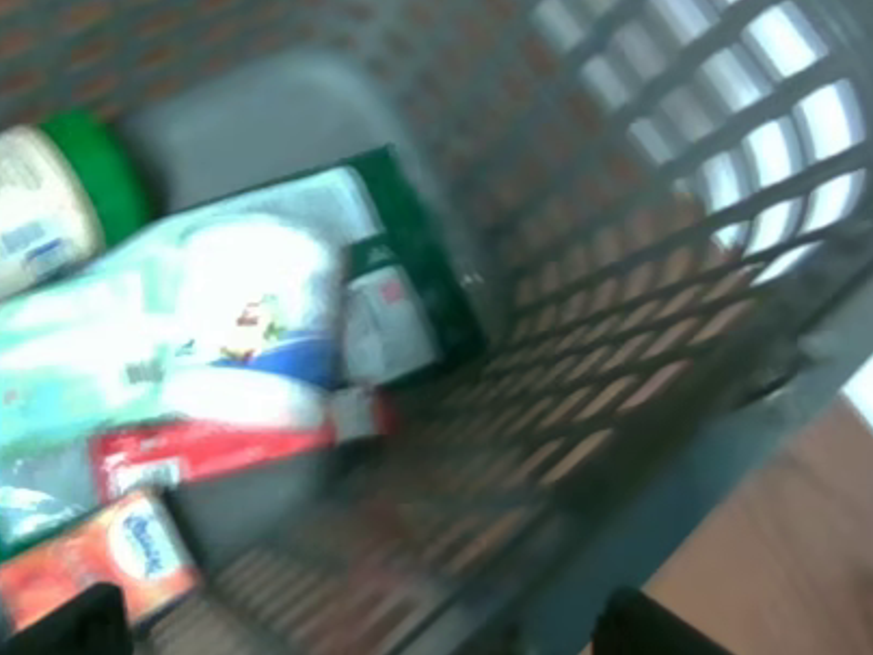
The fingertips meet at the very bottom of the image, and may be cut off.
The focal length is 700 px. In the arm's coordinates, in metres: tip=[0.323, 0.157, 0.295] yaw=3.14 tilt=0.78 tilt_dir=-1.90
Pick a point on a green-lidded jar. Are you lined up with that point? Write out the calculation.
Green-lidded jar: at (33, 197)
Where the gripper would land if lowered straight down: (189, 582)
Gap right in the picture ≈ -0.081 m
Gap up in the picture ≈ 0.163 m
Picture right, in the arm's axes = (cos(yaw), sin(yaw)) = (cos(3.14), sin(3.14)) = (-1.000, 0.002)
Picture up, in the arm's axes = (-sin(yaw), cos(yaw)) = (-0.002, -1.000)
Move = gap right * picture right + gap up * picture up = -0.081 * (-1.000, 0.002) + 0.163 * (-0.002, -1.000) = (0.081, -0.163) m
Target = tip + move = (0.323, 0.157) + (0.081, -0.163) = (0.404, -0.006) m
Distance to move = sqrt(0.081^2 + (-0.163)^2) = 0.182 m
Lined up (within 0.02 m)? 0.182 >= 0.02, so no
